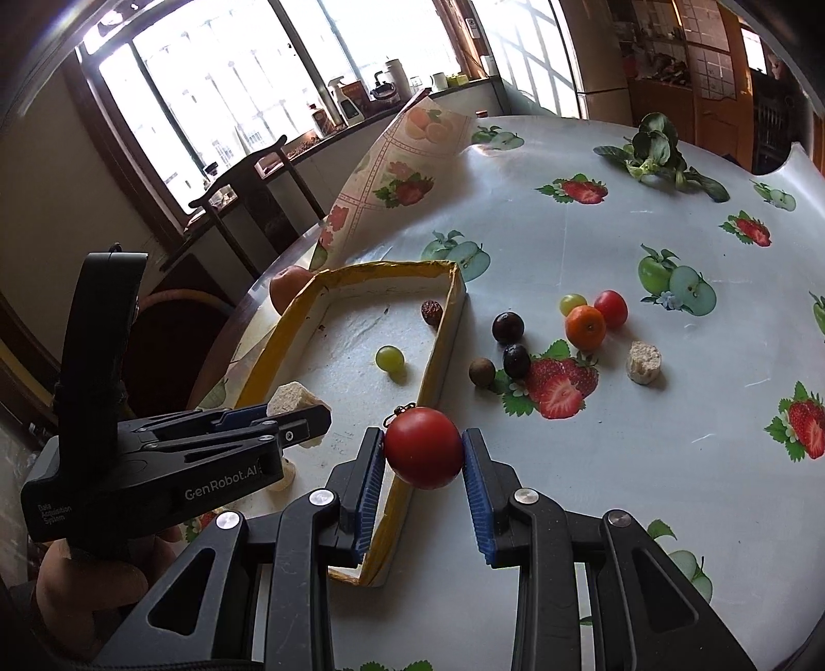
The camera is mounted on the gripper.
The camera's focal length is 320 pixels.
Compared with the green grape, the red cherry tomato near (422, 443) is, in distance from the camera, closer.
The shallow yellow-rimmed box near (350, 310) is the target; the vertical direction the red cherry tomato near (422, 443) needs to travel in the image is up.
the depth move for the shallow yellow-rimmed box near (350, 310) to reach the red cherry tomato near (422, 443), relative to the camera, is closer
